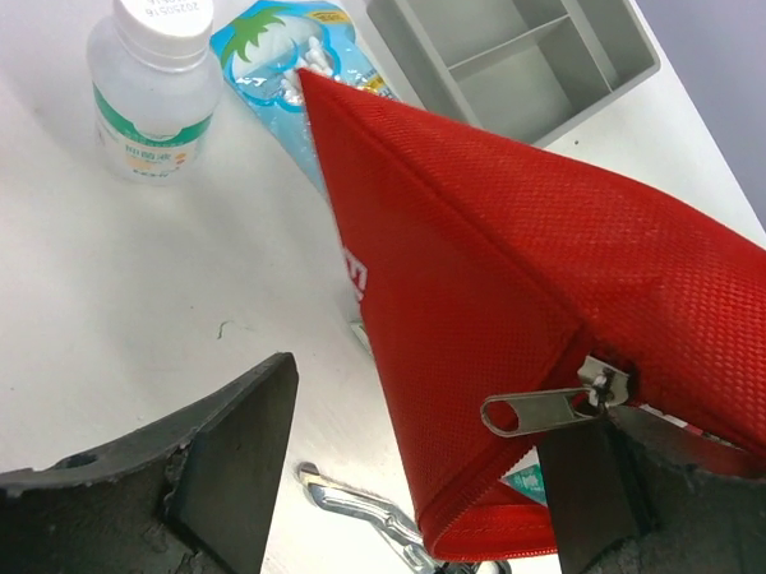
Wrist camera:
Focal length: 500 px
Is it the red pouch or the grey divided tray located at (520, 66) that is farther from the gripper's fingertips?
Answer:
the grey divided tray
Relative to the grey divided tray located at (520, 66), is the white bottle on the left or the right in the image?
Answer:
left
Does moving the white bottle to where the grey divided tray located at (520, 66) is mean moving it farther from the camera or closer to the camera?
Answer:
farther
